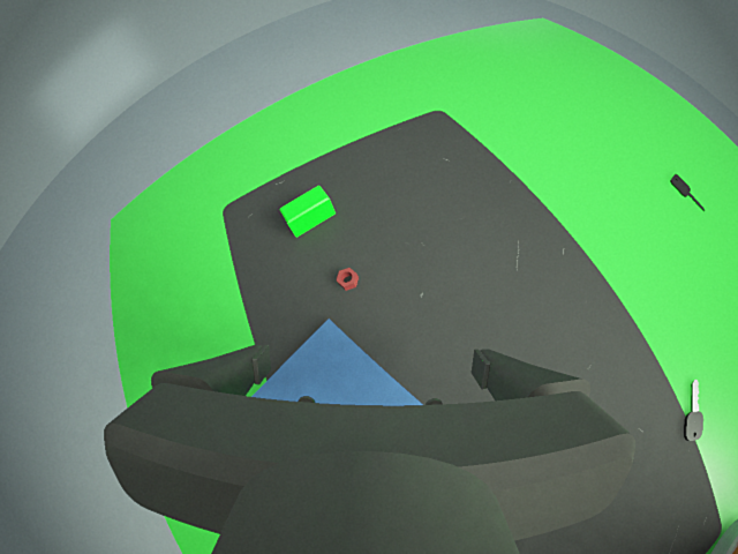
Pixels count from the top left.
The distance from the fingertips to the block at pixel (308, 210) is 13.8 cm.
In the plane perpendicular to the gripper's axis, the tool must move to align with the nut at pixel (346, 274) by 1.8 cm to the left and 2.5 cm up.
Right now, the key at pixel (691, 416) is 24.2 cm from the gripper tips.
